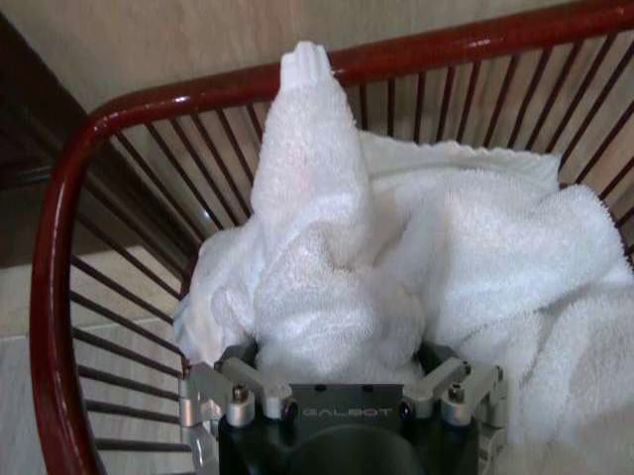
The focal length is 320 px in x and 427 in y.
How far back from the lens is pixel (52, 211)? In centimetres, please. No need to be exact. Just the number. 19
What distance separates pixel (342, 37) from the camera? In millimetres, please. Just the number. 214
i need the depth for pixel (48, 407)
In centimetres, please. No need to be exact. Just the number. 15
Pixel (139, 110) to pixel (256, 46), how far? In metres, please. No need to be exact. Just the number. 0.08
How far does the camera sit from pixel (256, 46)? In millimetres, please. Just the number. 213
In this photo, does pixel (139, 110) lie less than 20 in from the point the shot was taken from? Yes
